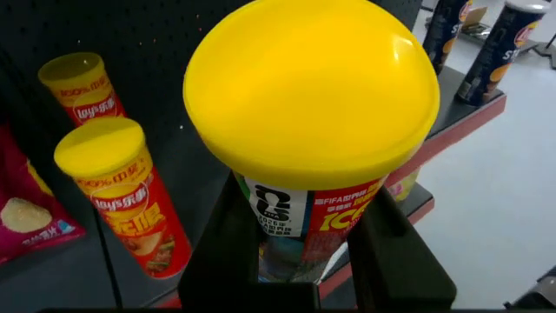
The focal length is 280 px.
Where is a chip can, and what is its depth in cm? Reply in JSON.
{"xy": [481, 89], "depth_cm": 60.4}
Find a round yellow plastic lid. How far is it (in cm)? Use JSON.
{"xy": [101, 144], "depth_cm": 23.6}
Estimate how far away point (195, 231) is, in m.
0.405
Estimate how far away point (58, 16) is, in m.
0.366
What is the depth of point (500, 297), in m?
1.248
